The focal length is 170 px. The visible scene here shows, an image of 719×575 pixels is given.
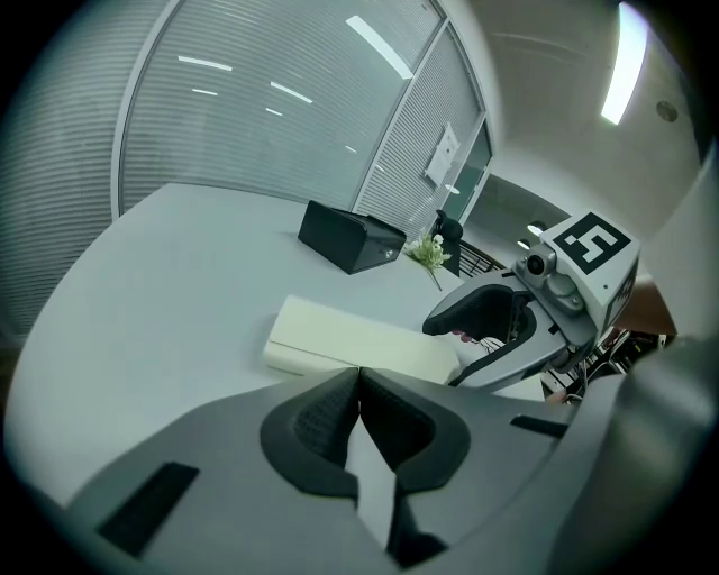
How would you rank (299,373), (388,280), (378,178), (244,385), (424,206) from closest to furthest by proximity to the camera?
(244,385)
(299,373)
(388,280)
(378,178)
(424,206)

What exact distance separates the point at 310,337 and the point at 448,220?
120.6 centimetres

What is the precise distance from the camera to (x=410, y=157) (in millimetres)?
991

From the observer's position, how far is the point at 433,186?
4.423 ft

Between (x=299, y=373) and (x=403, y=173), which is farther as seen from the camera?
(x=403, y=173)

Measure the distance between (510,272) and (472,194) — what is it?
9.385 feet

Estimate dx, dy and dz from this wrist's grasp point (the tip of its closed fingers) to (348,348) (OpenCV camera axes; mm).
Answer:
(-17, -6, 18)

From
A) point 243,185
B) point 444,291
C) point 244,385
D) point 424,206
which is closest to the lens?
point 244,385

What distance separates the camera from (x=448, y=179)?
1.429 metres

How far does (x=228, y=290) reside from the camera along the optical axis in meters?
0.149

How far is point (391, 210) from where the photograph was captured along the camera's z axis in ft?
3.944

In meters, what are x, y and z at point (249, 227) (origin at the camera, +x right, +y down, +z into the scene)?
(-0.216, -0.118, 0.290)

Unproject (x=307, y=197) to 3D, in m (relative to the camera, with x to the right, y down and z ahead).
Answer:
(-0.258, -0.441, 0.754)

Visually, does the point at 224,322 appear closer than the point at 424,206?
Yes

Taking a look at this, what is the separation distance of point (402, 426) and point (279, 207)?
62.7cm

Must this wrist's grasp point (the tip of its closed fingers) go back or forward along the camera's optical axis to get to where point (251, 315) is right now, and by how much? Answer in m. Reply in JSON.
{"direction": "forward", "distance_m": 0.029}

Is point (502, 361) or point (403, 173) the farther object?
point (403, 173)

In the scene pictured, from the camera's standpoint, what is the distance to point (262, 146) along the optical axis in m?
0.495

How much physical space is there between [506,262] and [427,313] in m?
3.127

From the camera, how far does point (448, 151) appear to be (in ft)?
3.754

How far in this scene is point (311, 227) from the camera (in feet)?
1.002

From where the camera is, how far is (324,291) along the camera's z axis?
219 millimetres

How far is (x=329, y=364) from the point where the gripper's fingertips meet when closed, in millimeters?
32

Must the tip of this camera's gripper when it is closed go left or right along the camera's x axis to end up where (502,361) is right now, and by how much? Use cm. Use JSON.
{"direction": "right", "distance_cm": 9.8}

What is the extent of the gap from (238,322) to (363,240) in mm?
203

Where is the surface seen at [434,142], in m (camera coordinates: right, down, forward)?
(0.573, -1.127, 1.017)

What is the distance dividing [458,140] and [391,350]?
6.486 ft
